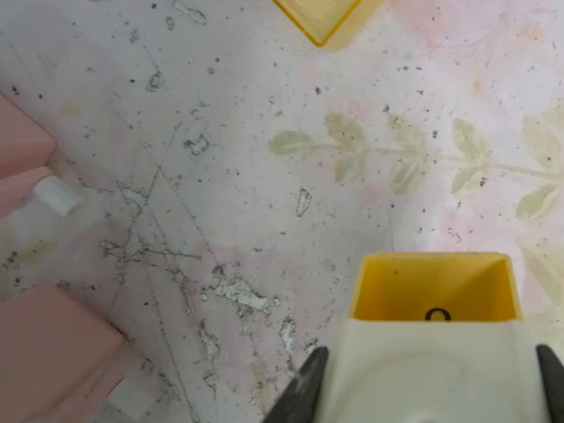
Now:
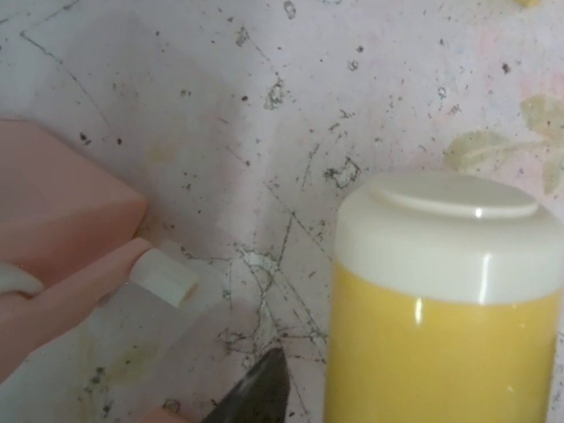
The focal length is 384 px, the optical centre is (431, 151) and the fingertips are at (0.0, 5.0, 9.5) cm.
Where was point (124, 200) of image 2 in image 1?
[38, 139]
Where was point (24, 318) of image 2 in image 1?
out of view
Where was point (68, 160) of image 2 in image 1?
[0, 105]
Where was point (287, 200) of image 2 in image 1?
[156, 157]
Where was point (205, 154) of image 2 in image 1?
[100, 115]
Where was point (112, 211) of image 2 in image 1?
[28, 145]
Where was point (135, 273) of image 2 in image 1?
[37, 190]
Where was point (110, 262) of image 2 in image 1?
[19, 179]
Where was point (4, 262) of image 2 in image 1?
out of view
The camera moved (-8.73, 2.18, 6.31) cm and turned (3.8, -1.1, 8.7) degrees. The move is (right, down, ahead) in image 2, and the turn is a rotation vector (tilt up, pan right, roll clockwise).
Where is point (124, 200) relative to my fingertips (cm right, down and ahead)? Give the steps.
Match in image 1: (38, 139)
Lens distortion: small
Without the rotation = (38, 139) rotated by (-3.8, 1.1, -8.7) degrees = (55, 223)
Shift in x = 55 − 124 = -69 px
Pixels from centre = 55 − 431 = -376 px
Depth = (focal length × move right − pixels from centre × move ahead) ÷ shift = (384 × (-8.73) − (-376) × 6.31) ÷ (-69) = (-3352.32 − (-2372.56)) ÷ (-69) = -979.76 ÷ (-69) = 14.2 cm
Right of the camera = (x − centre x) × depth ÷ focal length = (124 − 431) × 14.2 ÷ 384 = -11.4 cm
Down from the camera = (y − centre y) × depth ÷ focal length = (200 − 151) × 14.2 ÷ 384 = 1.8 cm
From the fingertips = (right, down, depth) − fingertips = (-11.4, 1.8, 14.2) − (0.0, 5.0, 9.5) = (-11.4, -3.2, 4.7) cm
Between the fingers? no
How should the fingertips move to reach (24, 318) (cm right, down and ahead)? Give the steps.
Match in image 1: out of view, so can't triangulate
Depth by eye ≈ 9.8 cm
Right of the camera ≈ -10.4 cm
Down from the camera ≈ 4.0 cm
From the fingertips = (right, down, depth) − fingertips = (-10.4, 4.0, 9.8) − (0.0, 5.0, 9.5) = (-10.4, -1.0, 0.3) cm
Between the fingers? no
